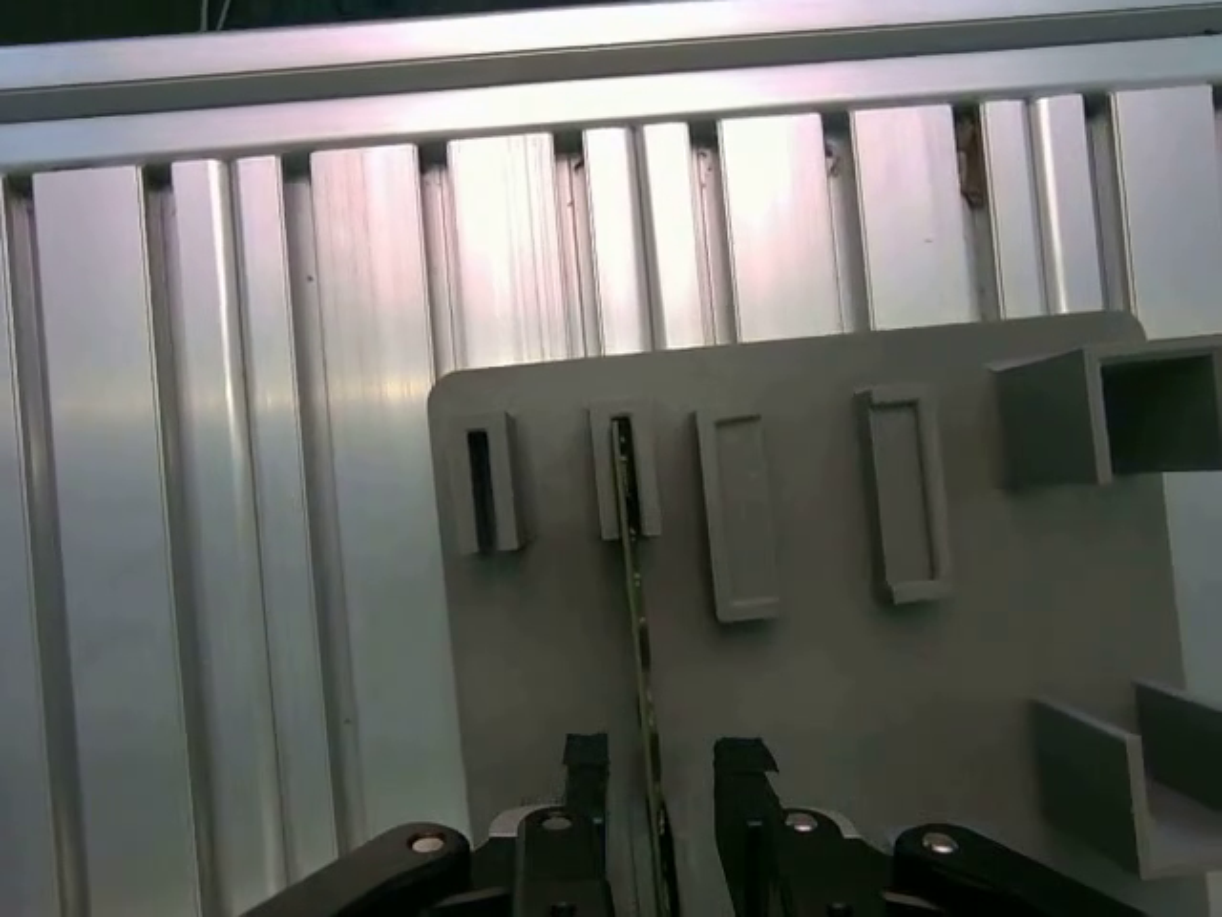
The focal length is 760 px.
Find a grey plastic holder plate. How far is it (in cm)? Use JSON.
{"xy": [867, 606], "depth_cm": 21.2}
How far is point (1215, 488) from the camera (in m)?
0.223
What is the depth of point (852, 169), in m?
0.224
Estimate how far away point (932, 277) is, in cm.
22.2
